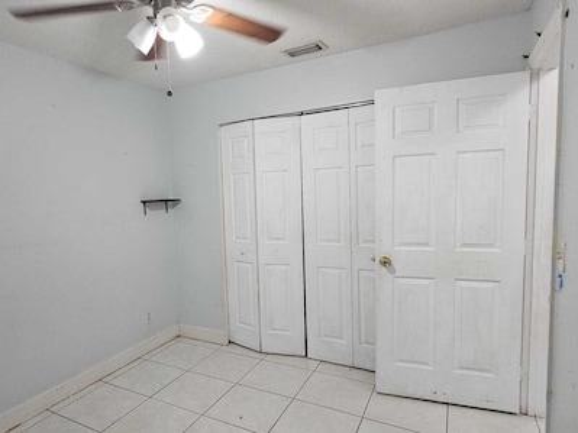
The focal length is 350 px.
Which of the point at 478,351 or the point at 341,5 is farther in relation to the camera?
the point at 478,351

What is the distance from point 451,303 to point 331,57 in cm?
204

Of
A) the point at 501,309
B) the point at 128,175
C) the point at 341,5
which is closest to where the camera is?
the point at 341,5

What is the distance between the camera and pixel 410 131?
2562mm

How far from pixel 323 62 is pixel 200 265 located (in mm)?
2208

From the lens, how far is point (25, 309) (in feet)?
6.98

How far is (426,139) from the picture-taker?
2537 mm

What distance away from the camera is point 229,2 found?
1.90 metres

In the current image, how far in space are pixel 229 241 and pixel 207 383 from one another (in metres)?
1.30

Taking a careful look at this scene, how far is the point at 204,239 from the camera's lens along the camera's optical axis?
349 cm

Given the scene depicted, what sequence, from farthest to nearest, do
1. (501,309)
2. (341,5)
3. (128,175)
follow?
1. (128,175)
2. (501,309)
3. (341,5)

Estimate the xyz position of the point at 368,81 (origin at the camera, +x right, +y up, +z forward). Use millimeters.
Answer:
(579, 1047, 2902)

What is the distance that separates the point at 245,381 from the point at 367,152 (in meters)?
2.06

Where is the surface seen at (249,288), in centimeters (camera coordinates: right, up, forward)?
(-41, -70, 338)

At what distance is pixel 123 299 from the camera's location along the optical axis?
2.94m

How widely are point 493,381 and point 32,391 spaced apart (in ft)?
10.1

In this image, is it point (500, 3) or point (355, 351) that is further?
point (355, 351)

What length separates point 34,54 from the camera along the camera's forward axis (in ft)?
7.12

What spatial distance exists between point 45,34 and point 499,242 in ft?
10.4

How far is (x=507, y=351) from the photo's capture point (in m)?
2.53

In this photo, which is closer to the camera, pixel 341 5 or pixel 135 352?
pixel 341 5

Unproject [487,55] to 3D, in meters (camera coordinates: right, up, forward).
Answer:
(1.27, 1.07, 2.65)

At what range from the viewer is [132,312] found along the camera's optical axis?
303 centimetres
